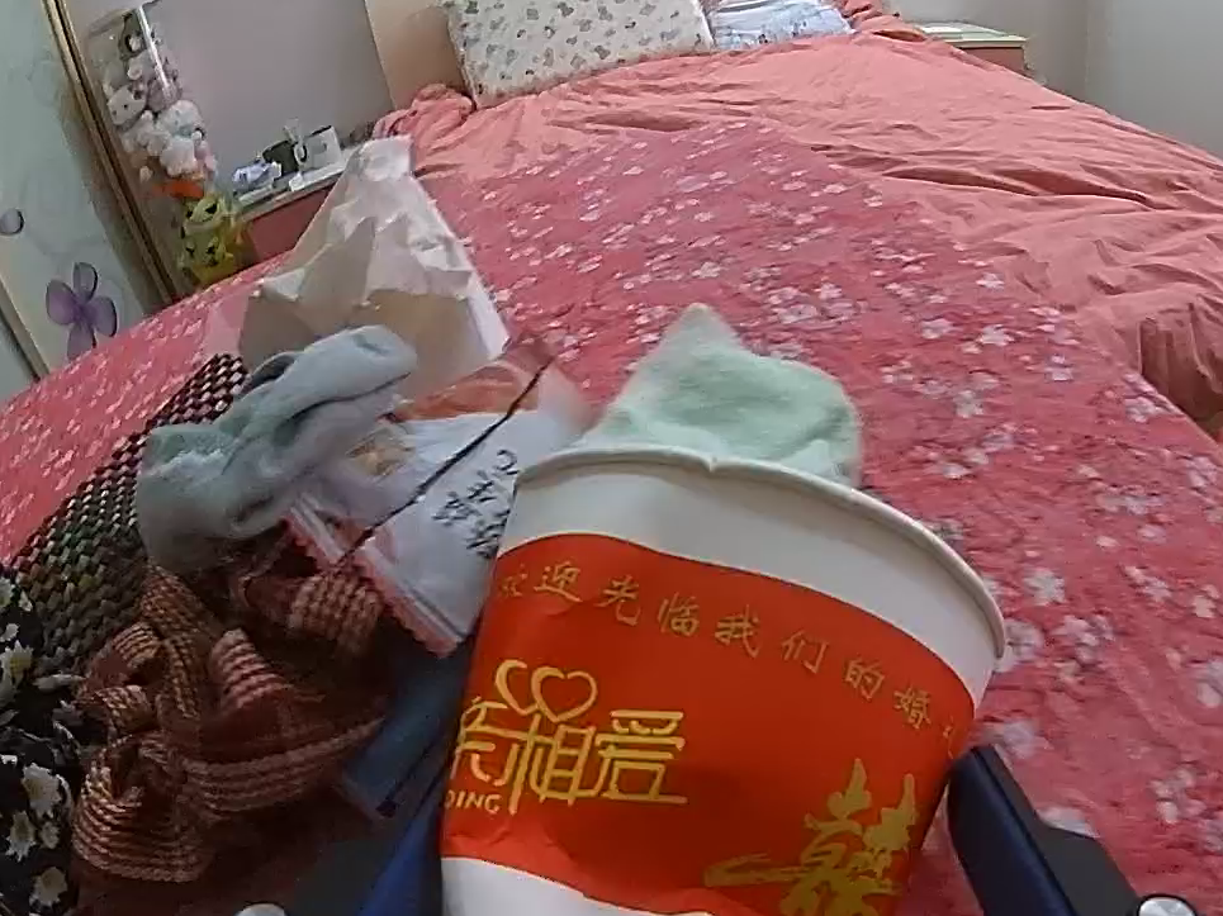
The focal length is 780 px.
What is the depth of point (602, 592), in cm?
11.0
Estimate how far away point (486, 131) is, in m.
1.489
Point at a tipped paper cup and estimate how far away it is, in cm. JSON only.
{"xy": [721, 748], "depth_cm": 10.1}
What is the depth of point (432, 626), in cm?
13.4
